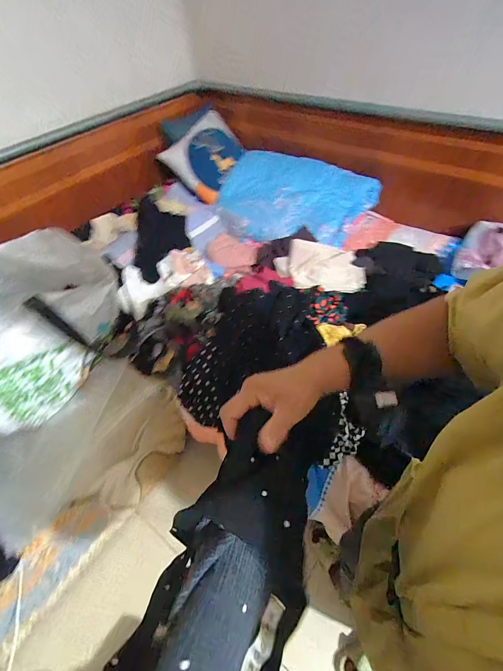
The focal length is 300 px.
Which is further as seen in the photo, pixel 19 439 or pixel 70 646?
pixel 70 646

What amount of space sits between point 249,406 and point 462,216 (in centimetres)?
137.7

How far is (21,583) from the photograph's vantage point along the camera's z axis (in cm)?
73.2

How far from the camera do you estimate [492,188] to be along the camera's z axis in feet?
3.338

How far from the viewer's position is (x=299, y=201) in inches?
47.38

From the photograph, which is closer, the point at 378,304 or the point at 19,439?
the point at 19,439

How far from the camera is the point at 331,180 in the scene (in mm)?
1200

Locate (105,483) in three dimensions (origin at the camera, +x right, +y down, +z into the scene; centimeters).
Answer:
(-43.8, 44.6, 90.5)

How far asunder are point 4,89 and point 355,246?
4.843ft

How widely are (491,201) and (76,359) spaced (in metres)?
1.466

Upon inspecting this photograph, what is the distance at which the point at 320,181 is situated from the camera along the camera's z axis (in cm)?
120.0

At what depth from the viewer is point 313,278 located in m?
1.135

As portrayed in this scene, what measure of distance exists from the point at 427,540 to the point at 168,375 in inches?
30.80

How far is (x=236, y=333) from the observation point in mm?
873

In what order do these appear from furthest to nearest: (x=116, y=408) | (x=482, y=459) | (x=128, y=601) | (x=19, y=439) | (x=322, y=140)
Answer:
(x=322, y=140) > (x=128, y=601) > (x=116, y=408) > (x=19, y=439) > (x=482, y=459)

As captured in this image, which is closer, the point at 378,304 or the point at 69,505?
the point at 69,505

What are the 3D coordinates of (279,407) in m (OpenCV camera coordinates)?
(0.028, 0.073, 0.306)

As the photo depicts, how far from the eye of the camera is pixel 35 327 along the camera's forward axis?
60.3 centimetres

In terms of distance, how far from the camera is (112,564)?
1031mm

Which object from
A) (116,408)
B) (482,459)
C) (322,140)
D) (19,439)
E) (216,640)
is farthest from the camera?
(322,140)

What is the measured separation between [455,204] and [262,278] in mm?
850

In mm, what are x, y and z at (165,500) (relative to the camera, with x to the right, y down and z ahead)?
(-334, 640, 1172)

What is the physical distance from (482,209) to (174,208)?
4.011ft
